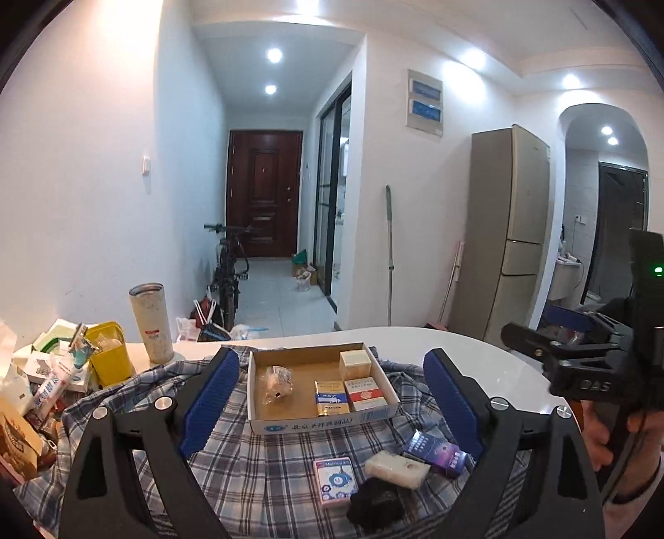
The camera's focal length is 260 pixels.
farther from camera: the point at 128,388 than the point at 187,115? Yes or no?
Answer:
no
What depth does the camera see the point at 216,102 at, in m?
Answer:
2.17
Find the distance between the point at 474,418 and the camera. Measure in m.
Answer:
0.07
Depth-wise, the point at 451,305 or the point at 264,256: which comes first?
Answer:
point at 451,305
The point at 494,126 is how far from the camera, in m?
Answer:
1.62
